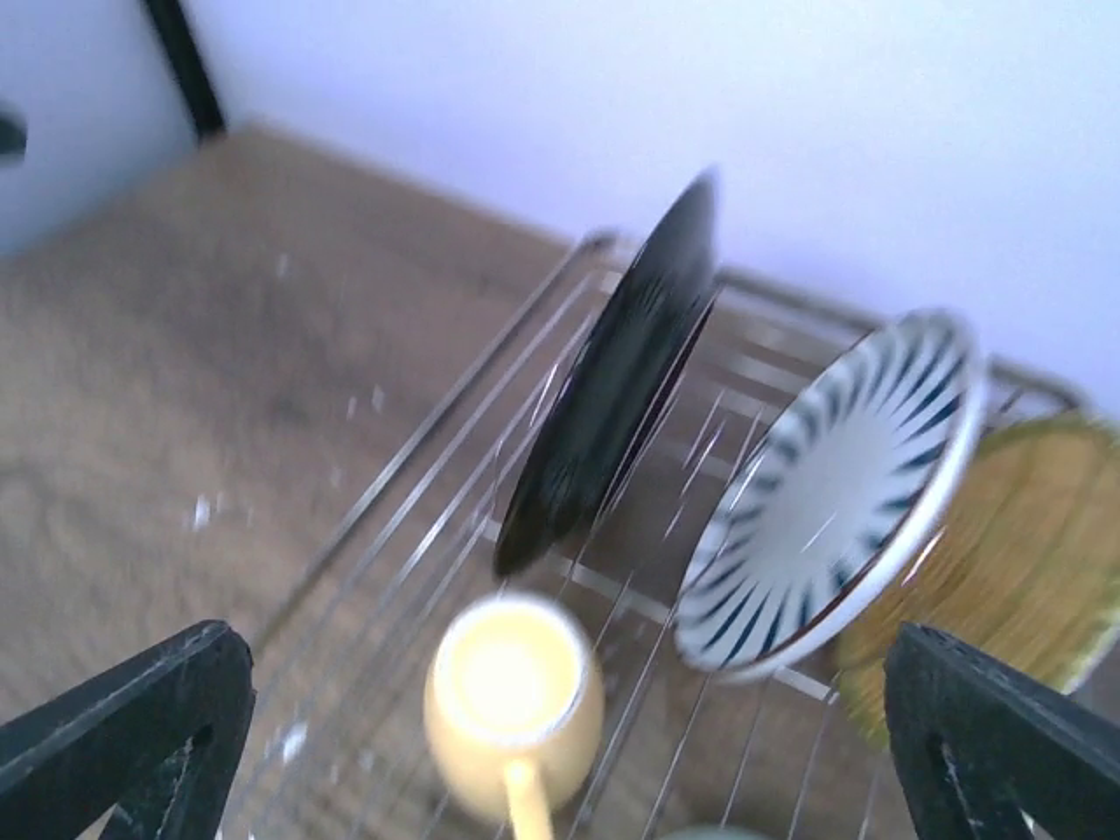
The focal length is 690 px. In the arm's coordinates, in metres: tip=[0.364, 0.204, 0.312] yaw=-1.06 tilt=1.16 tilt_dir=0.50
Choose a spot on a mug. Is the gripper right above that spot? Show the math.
Mug: pixel (513, 700)
Going straight down, the gripper lands: below the picture
Error right in the picture ≈ -0.015 m
Error up in the picture ≈ 0.052 m
Picture right, in the arm's axes = (cos(yaw), sin(yaw)) = (cos(-1.06), sin(-1.06)) = (0.489, -0.872)
Picture up, in the arm's axes = (-sin(yaw), cos(yaw)) = (0.872, 0.489)
Move = error right · picture right + error up · picture up = -0.015 · (0.489, -0.872) + 0.052 · (0.872, 0.489) = (0.038, 0.039) m
New position = tip + move = (0.364, 0.204) + (0.038, 0.039) = (0.402, 0.243) m
Distance to move = √(0.038² + 0.039²) = 0.054 m
Lined up (within 0.02 m)? 0.054 ≥ 0.02, so no
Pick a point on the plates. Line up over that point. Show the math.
Plates: pixel (832, 490)
Going straight down, the gripper lands: below the picture
Error right in the picture ≈ 0.133 m
Error up in the picture ≈ 0.156 m
Picture right, in the arm's axes = (cos(yaw), sin(yaw)) = (cos(-1.06), sin(-1.06)) = (0.489, -0.872)
Picture up, in the arm's axes = (-sin(yaw), cos(yaw)) = (0.872, 0.489)
Move = error right · picture right + error up · picture up = 0.133 · (0.489, -0.872) + 0.156 · (0.872, 0.489) = (0.201, -0.040) m
New position = tip + move = (0.364, 0.204) + (0.201, -0.040) = (0.565, 0.164) m
Distance to move = √(0.201² + (-0.040)²) = 0.205 m
Lined up before the move (within 0.02 m)? 0.205 ≥ 0.02, so no
